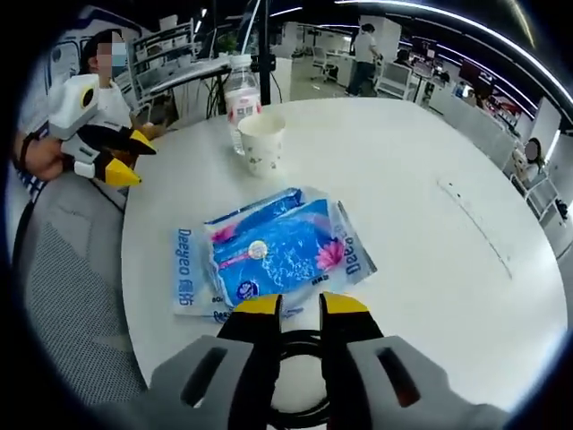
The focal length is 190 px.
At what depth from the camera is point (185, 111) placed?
4.452ft

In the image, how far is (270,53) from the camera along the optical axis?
45.5 centimetres

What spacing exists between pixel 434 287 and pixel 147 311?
1.155ft

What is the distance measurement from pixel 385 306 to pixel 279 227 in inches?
5.72

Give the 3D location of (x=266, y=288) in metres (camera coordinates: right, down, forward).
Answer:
(-0.027, 0.075, 0.168)

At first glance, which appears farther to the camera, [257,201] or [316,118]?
[316,118]

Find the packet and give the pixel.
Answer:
(269, 256)

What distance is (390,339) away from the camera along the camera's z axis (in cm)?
5.1

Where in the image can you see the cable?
(299, 345)

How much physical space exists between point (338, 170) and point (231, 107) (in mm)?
204

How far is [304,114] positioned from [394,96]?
2.49m

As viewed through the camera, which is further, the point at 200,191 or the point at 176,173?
the point at 176,173

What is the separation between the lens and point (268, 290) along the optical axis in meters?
0.17

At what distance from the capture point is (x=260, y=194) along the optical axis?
26.4 cm

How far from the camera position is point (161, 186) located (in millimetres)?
270

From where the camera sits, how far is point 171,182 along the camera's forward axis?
0.910 ft

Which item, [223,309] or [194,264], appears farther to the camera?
[194,264]

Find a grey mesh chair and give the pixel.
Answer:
(63, 296)

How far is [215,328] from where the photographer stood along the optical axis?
0.490 ft

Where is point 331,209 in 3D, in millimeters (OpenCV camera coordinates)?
(39, -1, 198)
